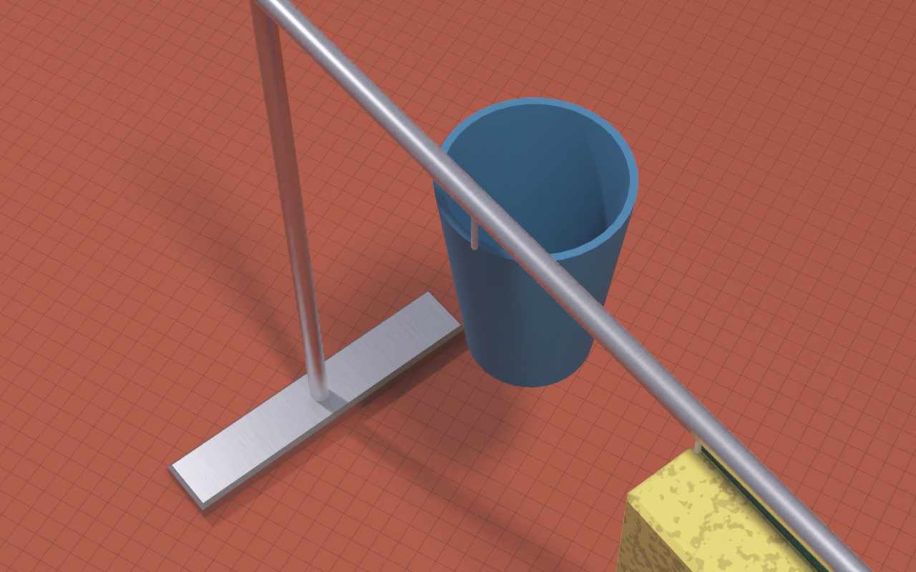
Input: Depth to the surface at (503, 98), please.
Output: around 1029 millimetres
Input: I want to know how far the cup at (559, 206) is from the camera.
Output: around 714 millimetres
Input: quick q: the surface at (367, 390) under 2000 millimetres from the cam? Yes or no?
Output: yes
Input: Depth of the surface at (195, 472) from the viewer?
Output: around 889 millimetres
